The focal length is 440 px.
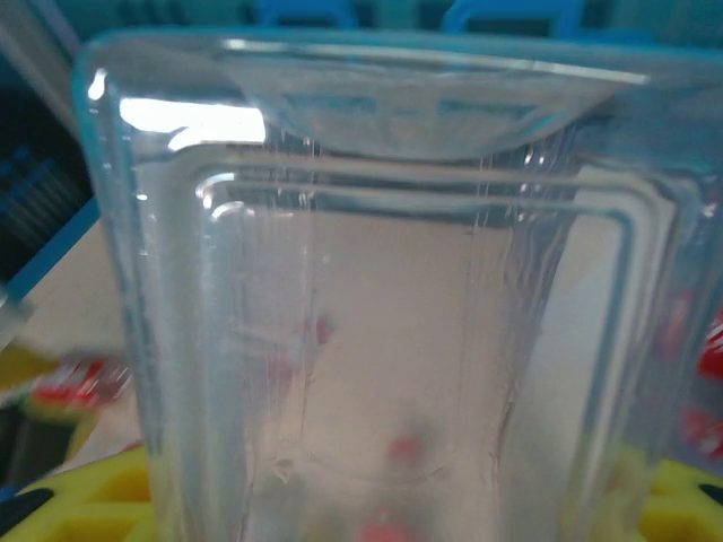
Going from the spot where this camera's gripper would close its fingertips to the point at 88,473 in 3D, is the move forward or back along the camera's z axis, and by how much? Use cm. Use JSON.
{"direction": "back", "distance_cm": 2.7}

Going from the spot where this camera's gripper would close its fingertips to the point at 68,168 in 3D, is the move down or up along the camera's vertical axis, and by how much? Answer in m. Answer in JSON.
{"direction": "up", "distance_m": 0.227}

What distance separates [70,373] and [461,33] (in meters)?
0.572

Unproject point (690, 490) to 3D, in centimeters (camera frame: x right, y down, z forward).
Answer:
(4.5, 3.0, 6.1)

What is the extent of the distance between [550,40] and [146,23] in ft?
1.661

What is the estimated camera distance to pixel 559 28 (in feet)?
1.285

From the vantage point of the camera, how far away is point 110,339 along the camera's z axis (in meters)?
0.612

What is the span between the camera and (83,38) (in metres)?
0.651

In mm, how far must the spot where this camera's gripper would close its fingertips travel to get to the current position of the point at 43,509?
56

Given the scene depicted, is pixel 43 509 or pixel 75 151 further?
pixel 75 151

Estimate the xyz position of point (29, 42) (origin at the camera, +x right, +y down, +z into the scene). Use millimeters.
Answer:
(-514, -360, 676)

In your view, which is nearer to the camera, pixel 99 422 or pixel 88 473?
pixel 88 473

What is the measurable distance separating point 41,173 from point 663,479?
930 mm

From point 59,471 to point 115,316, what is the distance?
34.6 centimetres

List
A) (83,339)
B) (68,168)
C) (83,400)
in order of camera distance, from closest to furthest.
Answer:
(83,400) < (83,339) < (68,168)

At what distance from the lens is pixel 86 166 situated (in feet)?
2.676

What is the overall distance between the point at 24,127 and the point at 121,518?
87.8cm

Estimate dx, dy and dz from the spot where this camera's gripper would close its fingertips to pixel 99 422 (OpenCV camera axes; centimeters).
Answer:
(-32.4, 14.6, 44.4)

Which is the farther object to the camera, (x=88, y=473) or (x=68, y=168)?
(x=68, y=168)

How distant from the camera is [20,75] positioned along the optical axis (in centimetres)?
69.2

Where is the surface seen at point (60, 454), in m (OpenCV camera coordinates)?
(-0.226, 0.134, 0.327)

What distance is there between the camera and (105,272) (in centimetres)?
69.5

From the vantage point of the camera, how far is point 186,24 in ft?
1.816

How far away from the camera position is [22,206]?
0.732 m

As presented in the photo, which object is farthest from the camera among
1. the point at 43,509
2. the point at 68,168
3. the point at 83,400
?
the point at 68,168

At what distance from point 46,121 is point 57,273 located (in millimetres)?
261

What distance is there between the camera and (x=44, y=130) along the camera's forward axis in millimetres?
740
